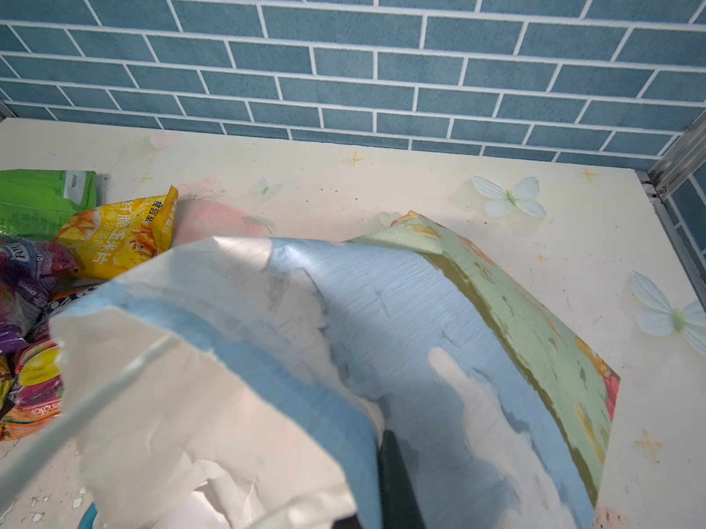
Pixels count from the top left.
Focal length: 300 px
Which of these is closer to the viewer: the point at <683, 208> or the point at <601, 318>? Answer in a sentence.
Of the point at <683, 208> and the point at <601, 318>, the camera is closer to the point at <601, 318>.
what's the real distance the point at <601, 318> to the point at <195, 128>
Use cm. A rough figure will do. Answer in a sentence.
The segment joining the point at <601, 318> and the point at <195, 128> has a length of 68 cm.
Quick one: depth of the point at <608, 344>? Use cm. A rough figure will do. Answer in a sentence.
The range from the camera to the point at <608, 344> is 31 cm.
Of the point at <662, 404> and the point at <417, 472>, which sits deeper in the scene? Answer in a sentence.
Depth comparison of the point at <662, 404> and the point at <417, 472>: the farther is the point at <662, 404>.
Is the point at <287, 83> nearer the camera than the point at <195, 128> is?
yes
